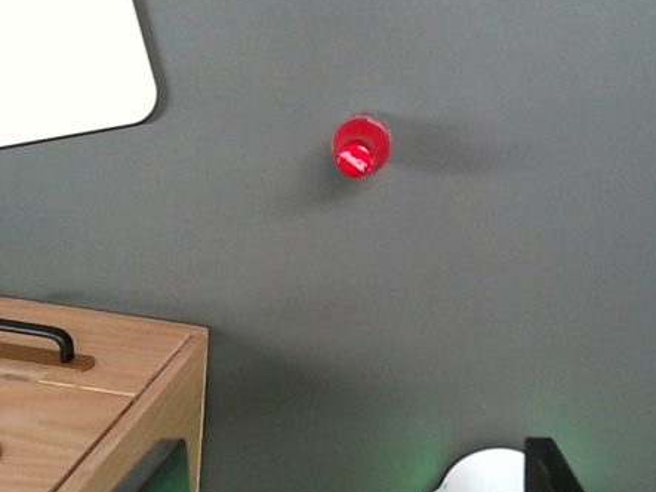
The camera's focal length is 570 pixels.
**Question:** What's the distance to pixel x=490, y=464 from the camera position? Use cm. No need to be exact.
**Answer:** 68 centimetres

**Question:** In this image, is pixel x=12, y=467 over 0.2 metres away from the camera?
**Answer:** Yep

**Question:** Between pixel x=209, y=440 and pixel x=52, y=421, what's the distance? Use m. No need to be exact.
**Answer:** 0.27 metres

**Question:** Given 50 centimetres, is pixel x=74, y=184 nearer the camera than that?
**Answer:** Nope

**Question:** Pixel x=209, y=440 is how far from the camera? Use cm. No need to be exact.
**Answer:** 75 centimetres

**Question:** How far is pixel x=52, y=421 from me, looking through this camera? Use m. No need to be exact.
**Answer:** 0.51 metres

